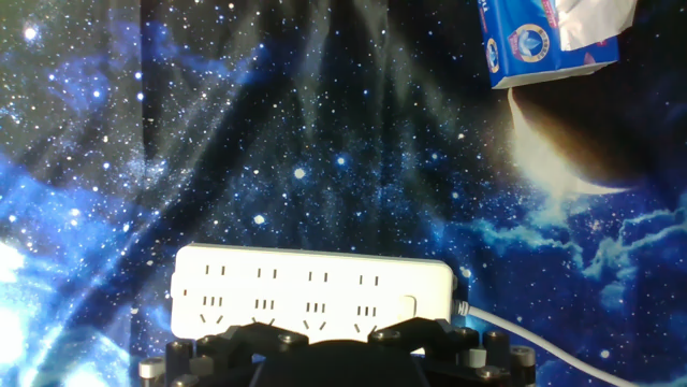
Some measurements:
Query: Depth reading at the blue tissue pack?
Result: About 37.3 cm.
